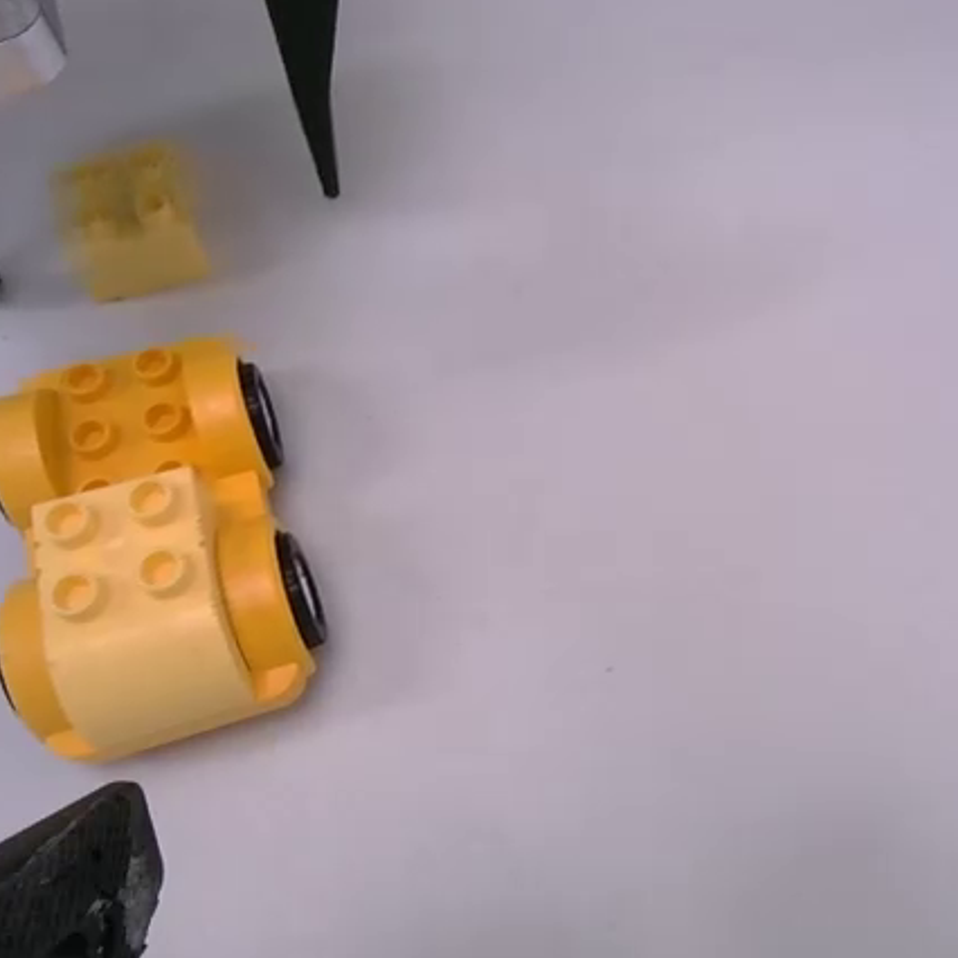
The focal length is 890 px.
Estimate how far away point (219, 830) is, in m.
0.19
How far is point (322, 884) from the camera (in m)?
0.18
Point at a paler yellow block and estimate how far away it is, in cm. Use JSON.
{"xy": [127, 208], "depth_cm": 23.6}
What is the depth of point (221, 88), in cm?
28.4
